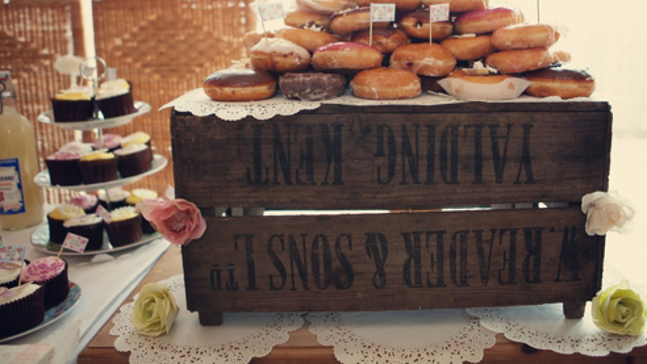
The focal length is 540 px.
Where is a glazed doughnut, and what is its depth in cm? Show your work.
Location: (525, 59)
Edge pixels: (485, 62), (568, 57)
Size in the image = √((568 − 485)² + (62 − 57)²) = 83 px
Physical size ≈ 10.2 cm
Distance from the camera = focal length × physical size ÷ size in the image = 540 × 10.2 ÷ 83 = 66.4 cm
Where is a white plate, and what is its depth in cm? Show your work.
Location: (103, 185)
Edge pixels: (34, 183), (166, 166)
Size in the image = √((166 − 34)² + (183 − 166)²) = 133 px
Physical size ≈ 23.1 cm
Distance from the camera = focal length × physical size ÷ size in the image = 540 × 23.1 ÷ 133 = 93.8 cm
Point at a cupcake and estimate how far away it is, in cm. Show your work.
Location: (49, 279)
Edge pixels: (36, 260), (63, 300)
Size in the image = √((63 − 36)² + (300 − 260)²) = 48 px
Physical size ≈ 6.3 cm
Distance from the camera = focal length × physical size ÷ size in the image = 540 × 6.3 ÷ 48 = 70.9 cm
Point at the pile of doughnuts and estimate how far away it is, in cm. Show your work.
Location: (396, 45)
Edge pixels: (204, 82), (559, 34)
Size in the image = √((559 − 204)² + (82 − 34)²) = 358 px
Physical size ≈ 46.5 cm
Distance from the camera = focal length × physical size ÷ size in the image = 540 × 46.5 ÷ 358 = 70.1 cm
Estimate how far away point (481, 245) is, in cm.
66.2
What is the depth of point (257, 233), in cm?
65.0
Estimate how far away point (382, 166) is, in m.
0.643
